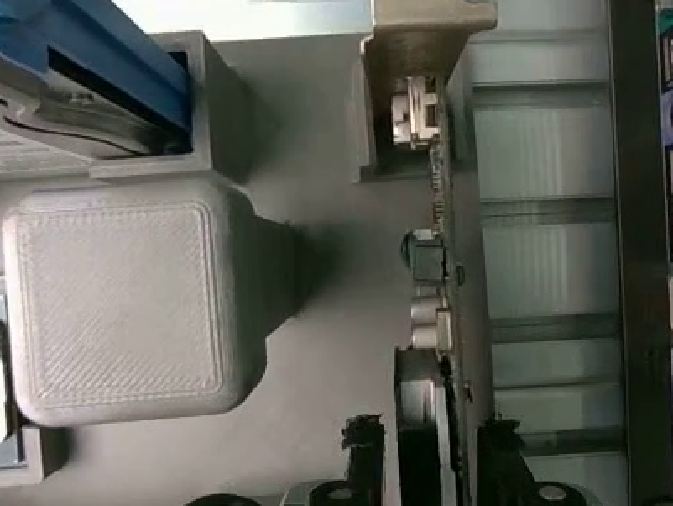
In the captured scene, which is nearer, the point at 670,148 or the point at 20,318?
the point at 20,318

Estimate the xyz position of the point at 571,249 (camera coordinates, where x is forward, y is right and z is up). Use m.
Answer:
(0.219, 0.080, 0.001)

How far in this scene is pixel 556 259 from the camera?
0.220 meters

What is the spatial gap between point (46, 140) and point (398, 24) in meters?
0.089

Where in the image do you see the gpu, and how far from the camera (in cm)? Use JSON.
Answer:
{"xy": [438, 326], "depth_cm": 14.5}

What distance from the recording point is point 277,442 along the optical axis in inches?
8.68

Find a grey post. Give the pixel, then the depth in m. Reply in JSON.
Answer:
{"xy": [126, 300], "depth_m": 0.080}

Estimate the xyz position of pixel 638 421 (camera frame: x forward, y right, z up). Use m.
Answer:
(0.204, 0.097, -0.054)

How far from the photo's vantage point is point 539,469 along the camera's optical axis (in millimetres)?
220

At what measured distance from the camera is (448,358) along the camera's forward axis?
0.147 m

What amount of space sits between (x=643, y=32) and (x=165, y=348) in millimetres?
185

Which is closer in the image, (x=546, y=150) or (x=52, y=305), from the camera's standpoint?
(x=52, y=305)

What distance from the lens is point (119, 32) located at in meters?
0.134

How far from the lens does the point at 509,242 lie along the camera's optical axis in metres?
0.221

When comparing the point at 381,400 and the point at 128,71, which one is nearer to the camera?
the point at 128,71

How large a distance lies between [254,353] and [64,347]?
0.87 inches

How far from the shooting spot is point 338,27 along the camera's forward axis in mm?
225

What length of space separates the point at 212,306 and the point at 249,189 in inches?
5.69

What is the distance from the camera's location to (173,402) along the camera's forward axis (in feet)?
0.263
